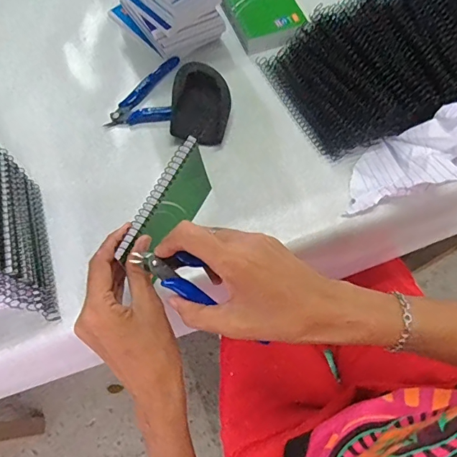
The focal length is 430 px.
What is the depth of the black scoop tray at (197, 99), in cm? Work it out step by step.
Endpoints: (200, 62), (200, 145)
True span ≈ 9.3 cm
Span in pixels = 145 - 62 = 83 px
Depth = focal length · true span / span in pixels = 430 · 9.3 / 83 = 48.2 cm
